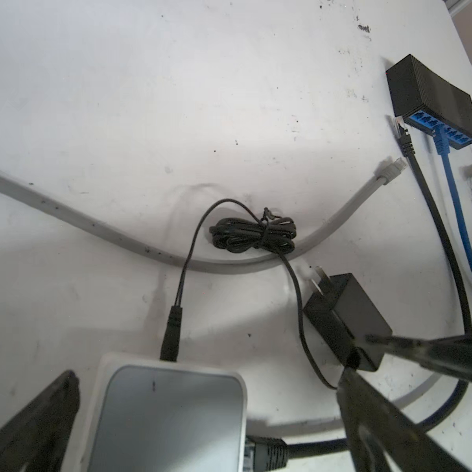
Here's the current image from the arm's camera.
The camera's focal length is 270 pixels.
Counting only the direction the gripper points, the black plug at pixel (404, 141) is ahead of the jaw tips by 246 millimetres.
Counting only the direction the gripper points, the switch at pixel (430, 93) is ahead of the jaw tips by 283 millimetres.
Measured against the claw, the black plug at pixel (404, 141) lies right.
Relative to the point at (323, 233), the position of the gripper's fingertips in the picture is lower.
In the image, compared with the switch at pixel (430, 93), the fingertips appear lower.
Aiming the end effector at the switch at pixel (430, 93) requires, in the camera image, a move up.
